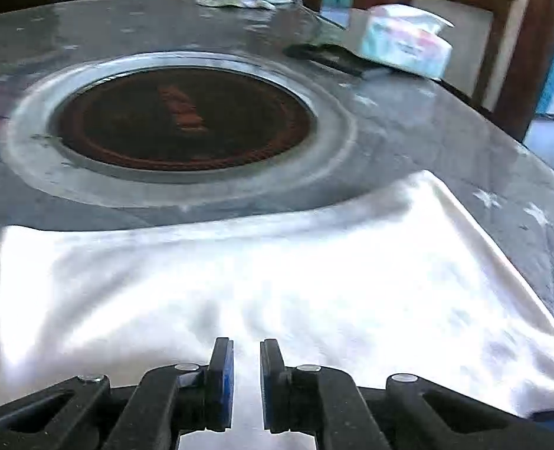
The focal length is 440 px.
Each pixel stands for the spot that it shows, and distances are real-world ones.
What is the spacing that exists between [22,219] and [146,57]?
1.033 ft

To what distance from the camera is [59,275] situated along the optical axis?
7.62 inches

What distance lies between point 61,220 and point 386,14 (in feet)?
1.423

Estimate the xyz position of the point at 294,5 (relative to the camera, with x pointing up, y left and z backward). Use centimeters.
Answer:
(43.9, -4.0, -80.3)

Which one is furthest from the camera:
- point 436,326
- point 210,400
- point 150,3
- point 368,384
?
point 150,3

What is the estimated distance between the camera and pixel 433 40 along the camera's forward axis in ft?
1.642

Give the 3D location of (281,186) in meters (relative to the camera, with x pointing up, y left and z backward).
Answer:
(0.026, -0.003, -0.294)

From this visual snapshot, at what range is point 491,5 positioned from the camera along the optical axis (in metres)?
1.702

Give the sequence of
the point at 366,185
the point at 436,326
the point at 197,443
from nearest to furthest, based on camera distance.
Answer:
the point at 197,443, the point at 436,326, the point at 366,185

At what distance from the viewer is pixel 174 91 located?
0.407m

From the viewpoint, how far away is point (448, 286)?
0.229m

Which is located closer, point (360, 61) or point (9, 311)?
point (9, 311)

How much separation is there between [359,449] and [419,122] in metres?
0.400

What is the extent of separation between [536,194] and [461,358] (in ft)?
0.756

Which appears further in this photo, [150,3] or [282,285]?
[150,3]

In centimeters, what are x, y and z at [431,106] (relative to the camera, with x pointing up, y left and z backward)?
(13.4, -17.5, -46.2)

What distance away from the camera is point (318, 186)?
30.1cm

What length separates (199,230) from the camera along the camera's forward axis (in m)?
0.236

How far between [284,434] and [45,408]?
0.102 meters

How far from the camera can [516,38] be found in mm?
1769

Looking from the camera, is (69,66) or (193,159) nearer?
(193,159)

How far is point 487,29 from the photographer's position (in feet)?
6.273

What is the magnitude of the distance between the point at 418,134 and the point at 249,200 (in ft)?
0.661
